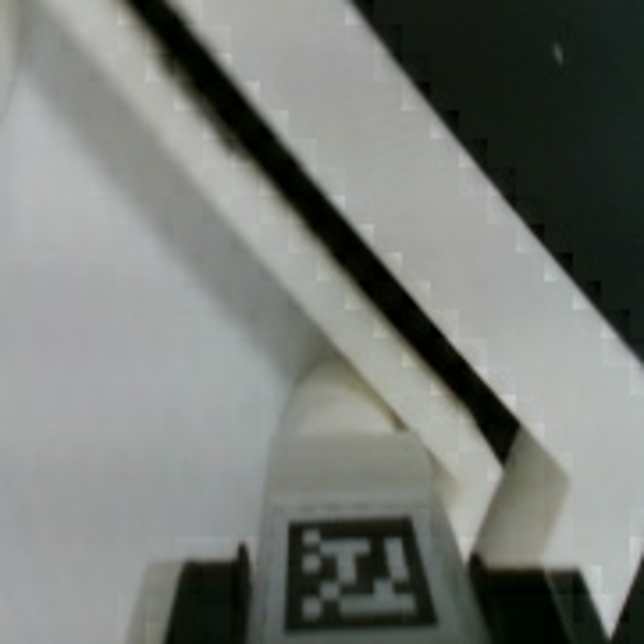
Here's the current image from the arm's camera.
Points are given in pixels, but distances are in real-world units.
If I drew a straight line from point x=350, y=393 to point x=492, y=549, how long would it be? Answer: 1.7 inches.
How far does the camera sit from point x=386, y=247? Answer: 4.7 inches.
Where along the depth axis is point x=382, y=97, counting from the camera? Answer: 4.6 inches.
